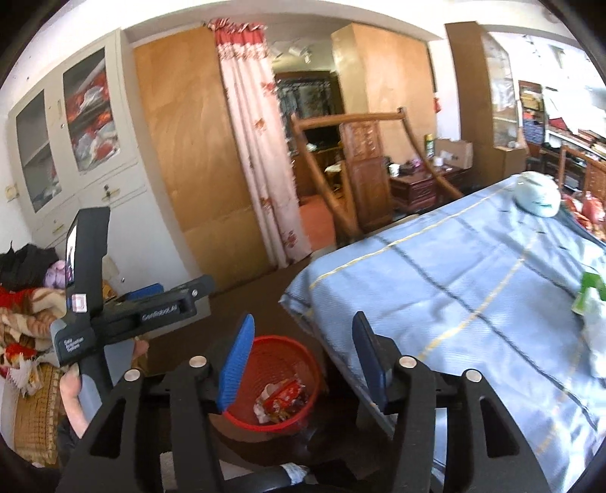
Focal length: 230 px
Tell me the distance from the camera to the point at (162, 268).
Around 42.6 inches.
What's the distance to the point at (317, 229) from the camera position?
Around 91.2 inches.
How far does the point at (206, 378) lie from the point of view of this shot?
Around 2.7 inches.
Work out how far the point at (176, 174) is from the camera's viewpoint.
Around 50.4 inches.
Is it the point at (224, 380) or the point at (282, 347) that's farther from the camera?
The point at (282, 347).
